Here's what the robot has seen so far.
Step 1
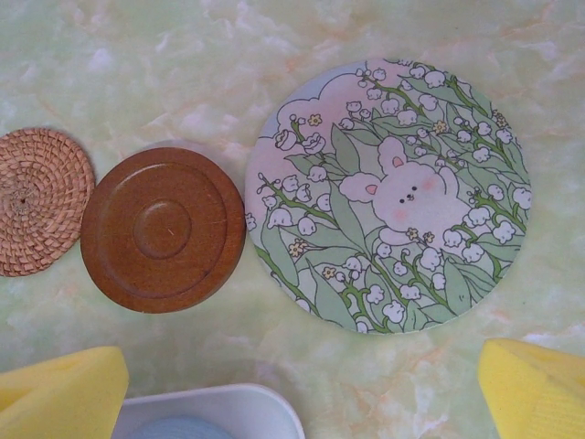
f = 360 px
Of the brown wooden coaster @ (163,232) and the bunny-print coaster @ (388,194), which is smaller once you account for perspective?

brown wooden coaster

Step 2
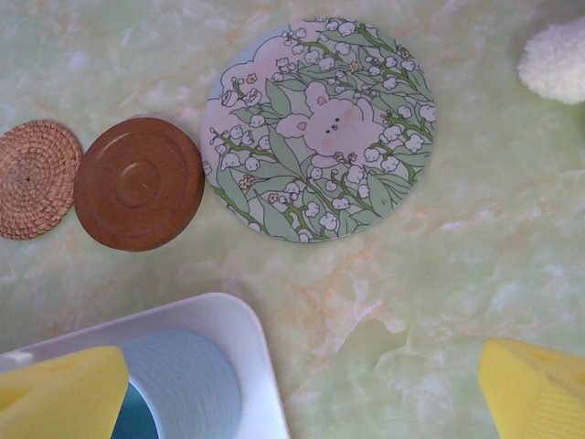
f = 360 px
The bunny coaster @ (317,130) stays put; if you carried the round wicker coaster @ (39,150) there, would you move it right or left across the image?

right

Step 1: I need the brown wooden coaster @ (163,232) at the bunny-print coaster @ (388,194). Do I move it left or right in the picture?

right

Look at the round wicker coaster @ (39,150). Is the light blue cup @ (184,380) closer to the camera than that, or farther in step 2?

closer

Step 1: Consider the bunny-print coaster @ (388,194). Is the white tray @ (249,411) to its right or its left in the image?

left

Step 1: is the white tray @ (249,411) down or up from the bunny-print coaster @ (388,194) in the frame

down

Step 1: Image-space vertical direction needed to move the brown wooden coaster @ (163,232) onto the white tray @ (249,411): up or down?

down

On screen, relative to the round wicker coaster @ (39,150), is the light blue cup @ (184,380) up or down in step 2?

down

